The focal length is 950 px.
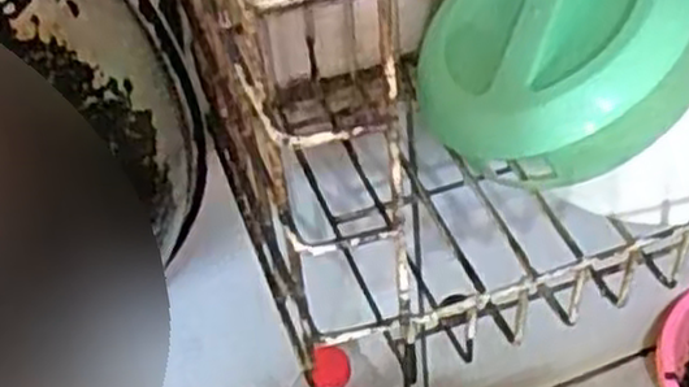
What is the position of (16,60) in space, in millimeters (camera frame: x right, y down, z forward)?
(-110, -45, 337)

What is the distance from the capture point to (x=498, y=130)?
0.441m

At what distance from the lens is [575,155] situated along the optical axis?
436 mm

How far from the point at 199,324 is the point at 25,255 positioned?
239 mm

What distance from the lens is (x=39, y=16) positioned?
0.335 m

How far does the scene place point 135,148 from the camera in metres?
0.374

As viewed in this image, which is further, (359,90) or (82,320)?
(359,90)

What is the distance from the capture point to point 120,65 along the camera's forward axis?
36.5 cm

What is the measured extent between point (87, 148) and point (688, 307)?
1.980 ft

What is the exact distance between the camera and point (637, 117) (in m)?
0.420

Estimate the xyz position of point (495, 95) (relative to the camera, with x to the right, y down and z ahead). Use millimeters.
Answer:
(72, -47, 448)

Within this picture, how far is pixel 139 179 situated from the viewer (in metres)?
0.384

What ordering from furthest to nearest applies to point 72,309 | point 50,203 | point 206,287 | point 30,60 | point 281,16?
point 206,287, point 281,16, point 72,309, point 50,203, point 30,60

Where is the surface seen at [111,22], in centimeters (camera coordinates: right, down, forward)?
(-8.5, -6.3, 36.4)

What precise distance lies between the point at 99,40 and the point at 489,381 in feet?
1.792

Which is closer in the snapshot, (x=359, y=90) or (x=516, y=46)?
(x=516, y=46)

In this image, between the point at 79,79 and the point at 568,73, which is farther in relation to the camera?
the point at 568,73

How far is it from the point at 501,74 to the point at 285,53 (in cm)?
14.4

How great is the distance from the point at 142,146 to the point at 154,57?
38 mm

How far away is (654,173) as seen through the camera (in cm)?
44.1

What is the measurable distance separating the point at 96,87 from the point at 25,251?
8.9cm

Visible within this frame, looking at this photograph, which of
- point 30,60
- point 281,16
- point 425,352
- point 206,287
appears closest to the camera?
point 30,60

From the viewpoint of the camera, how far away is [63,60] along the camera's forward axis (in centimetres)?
34.3
